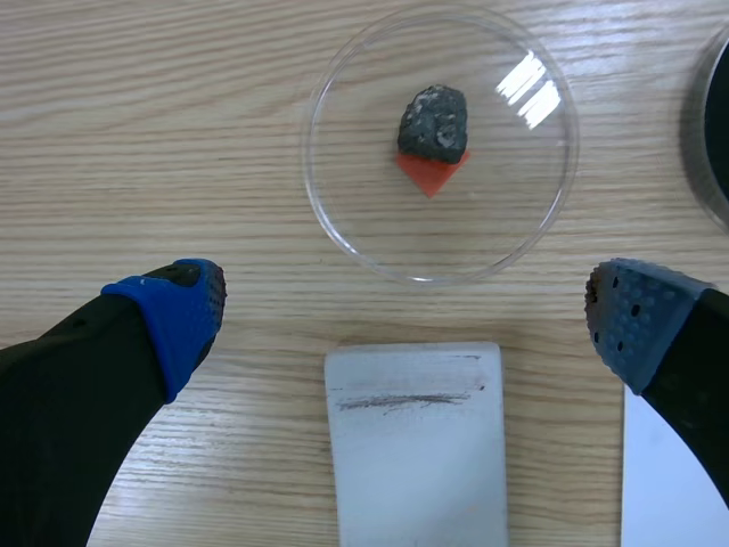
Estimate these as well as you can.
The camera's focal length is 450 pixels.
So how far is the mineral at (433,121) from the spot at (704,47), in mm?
89 millimetres

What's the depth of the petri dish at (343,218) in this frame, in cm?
16.6 centimetres

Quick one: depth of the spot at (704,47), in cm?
14.1 centimetres

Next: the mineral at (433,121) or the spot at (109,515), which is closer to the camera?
the mineral at (433,121)

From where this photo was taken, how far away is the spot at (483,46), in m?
0.152 metres

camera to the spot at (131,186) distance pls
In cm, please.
17.8 centimetres

